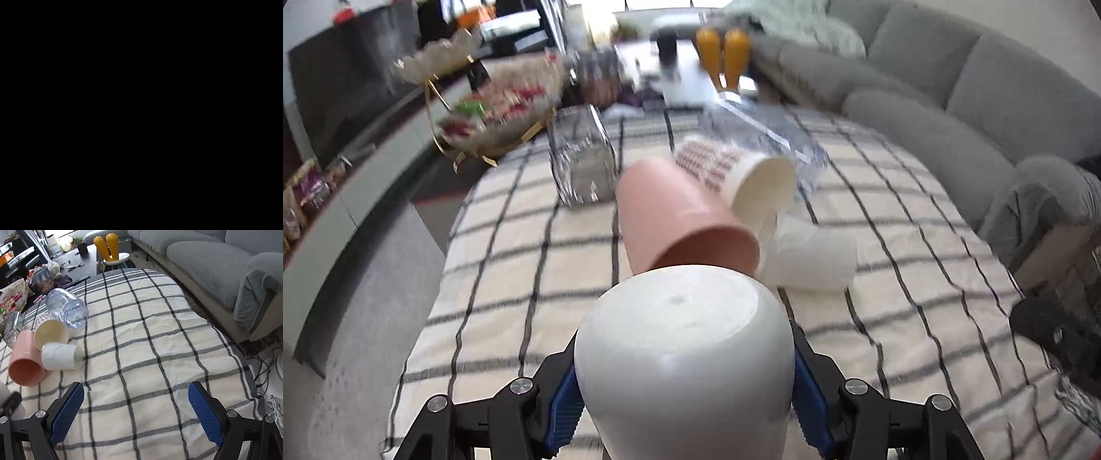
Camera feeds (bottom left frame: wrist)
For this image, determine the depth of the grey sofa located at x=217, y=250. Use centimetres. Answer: Approximately 65.7 centimetres.
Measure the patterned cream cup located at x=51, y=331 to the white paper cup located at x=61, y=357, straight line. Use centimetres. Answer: Looks like 6.6 centimetres.
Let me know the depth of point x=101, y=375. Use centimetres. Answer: It's 21.9 centimetres away.
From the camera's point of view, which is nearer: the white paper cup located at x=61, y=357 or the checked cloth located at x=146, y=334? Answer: The white paper cup, by the look of it.
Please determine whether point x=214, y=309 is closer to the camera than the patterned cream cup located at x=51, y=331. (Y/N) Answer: N
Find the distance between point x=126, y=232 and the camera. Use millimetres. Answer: 1714 millimetres or so.
